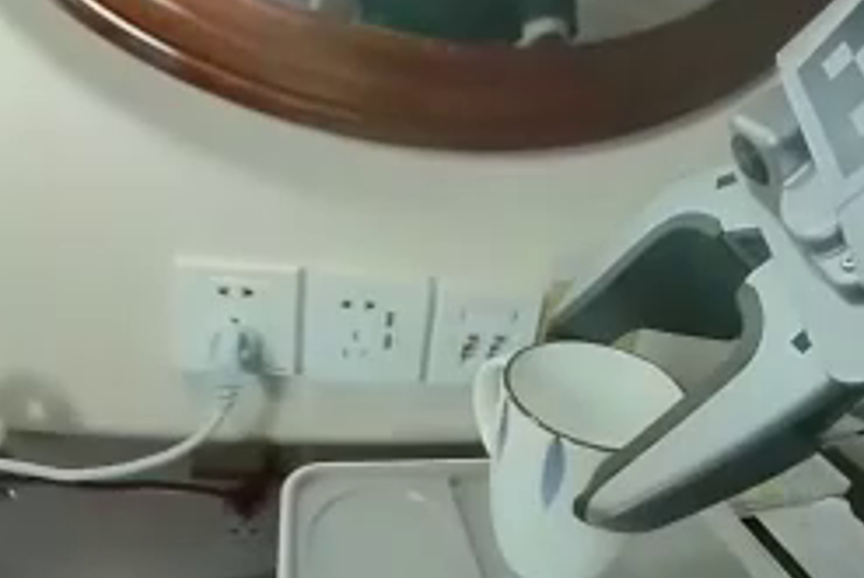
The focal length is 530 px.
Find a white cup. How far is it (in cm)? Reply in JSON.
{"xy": [585, 390], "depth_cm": 23.5}
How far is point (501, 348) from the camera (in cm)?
43.6
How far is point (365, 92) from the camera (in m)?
0.31
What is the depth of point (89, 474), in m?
0.30
